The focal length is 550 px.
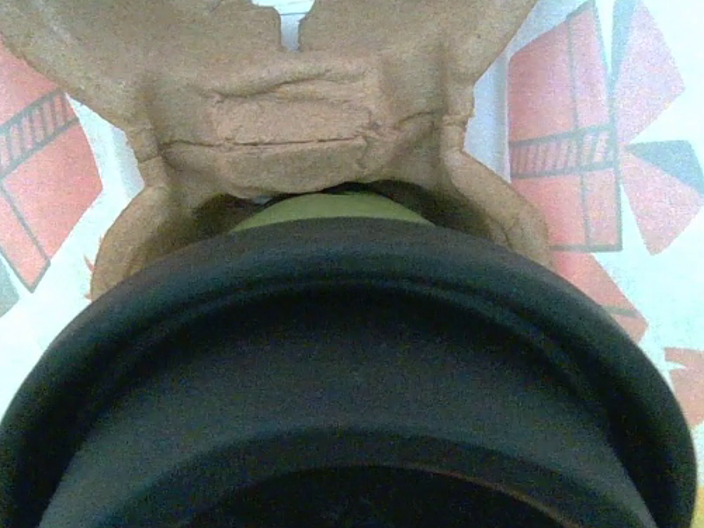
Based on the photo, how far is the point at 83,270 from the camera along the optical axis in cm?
16.2

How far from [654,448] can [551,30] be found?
0.361 feet

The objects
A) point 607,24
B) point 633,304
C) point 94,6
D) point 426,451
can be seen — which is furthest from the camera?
point 633,304

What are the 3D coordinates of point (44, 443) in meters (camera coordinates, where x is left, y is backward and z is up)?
(0.039, -0.067, -0.023)

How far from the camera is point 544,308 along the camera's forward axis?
65 millimetres

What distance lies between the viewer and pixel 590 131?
6.03 inches

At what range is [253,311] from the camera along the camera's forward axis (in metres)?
0.064

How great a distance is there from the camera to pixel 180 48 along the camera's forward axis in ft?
0.401

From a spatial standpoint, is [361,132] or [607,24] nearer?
[361,132]

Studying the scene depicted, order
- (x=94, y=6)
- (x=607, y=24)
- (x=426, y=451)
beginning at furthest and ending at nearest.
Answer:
1. (x=607, y=24)
2. (x=94, y=6)
3. (x=426, y=451)

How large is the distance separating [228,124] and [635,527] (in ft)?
0.334

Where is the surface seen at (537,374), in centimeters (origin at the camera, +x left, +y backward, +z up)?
(-2.2, -6.5, -1.3)

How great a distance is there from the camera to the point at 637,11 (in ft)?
0.467

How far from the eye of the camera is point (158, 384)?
61 mm

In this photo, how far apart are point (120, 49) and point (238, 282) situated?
8.2 cm

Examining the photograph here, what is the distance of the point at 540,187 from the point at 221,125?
0.091 meters

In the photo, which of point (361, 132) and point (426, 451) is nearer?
point (426, 451)

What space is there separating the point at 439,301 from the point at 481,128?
99 millimetres

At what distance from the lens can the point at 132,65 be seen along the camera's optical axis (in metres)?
0.116

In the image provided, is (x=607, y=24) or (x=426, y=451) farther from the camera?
(x=607, y=24)

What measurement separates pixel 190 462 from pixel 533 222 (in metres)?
0.107

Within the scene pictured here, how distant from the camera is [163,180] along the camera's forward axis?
4.81 inches

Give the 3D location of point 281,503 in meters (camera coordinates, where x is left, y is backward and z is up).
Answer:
(0.008, -0.058, -0.026)
